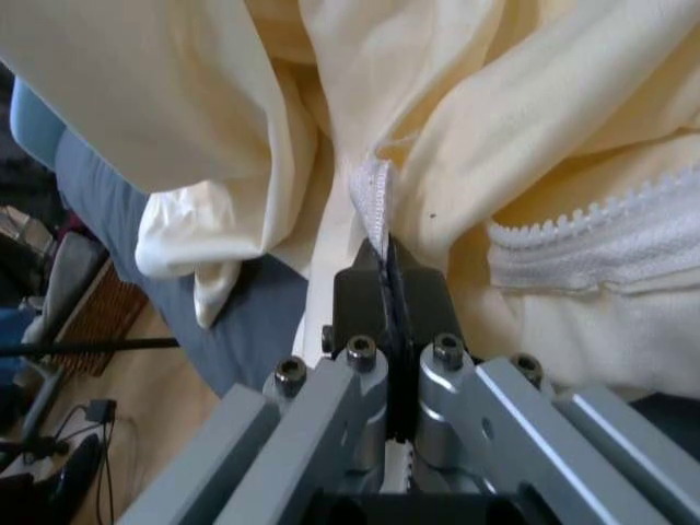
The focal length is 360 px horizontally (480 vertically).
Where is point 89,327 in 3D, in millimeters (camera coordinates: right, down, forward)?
(-967, 183, 1326)

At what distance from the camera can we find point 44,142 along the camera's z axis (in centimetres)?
107.4

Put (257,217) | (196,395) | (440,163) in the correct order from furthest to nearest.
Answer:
(196,395) → (257,217) → (440,163)

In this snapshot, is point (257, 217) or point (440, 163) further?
point (257, 217)

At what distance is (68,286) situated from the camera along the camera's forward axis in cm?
128.0

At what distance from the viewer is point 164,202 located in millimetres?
295

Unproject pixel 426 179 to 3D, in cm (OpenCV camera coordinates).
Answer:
(3.5, -2.7, 15.4)

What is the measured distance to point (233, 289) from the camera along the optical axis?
0.302m

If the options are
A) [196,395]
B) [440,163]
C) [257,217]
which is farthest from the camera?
[196,395]

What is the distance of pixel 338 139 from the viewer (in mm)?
197

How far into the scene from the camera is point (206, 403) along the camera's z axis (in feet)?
3.297

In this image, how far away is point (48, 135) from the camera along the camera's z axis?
1.067 m

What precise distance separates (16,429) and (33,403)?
110 mm

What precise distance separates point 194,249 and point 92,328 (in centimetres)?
137.8

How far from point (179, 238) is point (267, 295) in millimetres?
73

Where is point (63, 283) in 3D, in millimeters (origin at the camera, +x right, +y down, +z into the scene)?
(-1025, 57, 1280)

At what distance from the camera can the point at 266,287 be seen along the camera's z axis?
28.3cm

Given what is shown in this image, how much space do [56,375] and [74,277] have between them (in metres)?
0.648

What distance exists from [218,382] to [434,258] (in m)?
0.221

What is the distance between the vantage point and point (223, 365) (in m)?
0.295

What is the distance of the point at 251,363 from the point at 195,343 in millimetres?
86
